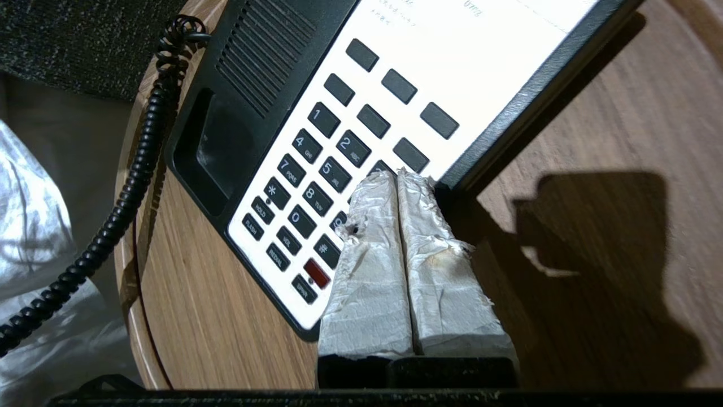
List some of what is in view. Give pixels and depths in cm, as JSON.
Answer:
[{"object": "keys", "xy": [332, 175], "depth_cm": 17.6}]

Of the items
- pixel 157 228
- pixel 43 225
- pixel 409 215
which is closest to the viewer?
pixel 409 215

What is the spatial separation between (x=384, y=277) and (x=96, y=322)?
0.58 metres

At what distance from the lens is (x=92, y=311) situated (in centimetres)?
48.8

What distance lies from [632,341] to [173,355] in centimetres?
29.0

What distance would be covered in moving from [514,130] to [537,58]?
2.6 cm

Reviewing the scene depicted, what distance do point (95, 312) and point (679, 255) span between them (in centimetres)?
61.0

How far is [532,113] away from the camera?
0.13m

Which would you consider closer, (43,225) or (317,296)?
(317,296)

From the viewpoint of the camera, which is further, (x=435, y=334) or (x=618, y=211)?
(x=618, y=211)

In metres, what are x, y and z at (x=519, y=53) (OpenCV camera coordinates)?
(0.058, -0.056, 0.131)

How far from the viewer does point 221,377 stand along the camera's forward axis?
0.25m

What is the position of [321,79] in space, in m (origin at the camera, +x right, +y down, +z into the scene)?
(-0.019, -0.061, 0.174)

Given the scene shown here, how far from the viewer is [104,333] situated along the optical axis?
0.52 metres

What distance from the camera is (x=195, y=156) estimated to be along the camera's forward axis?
0.23 metres

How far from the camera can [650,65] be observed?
14.3cm

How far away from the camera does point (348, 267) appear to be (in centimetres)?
8.8

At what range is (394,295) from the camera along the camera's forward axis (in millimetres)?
80
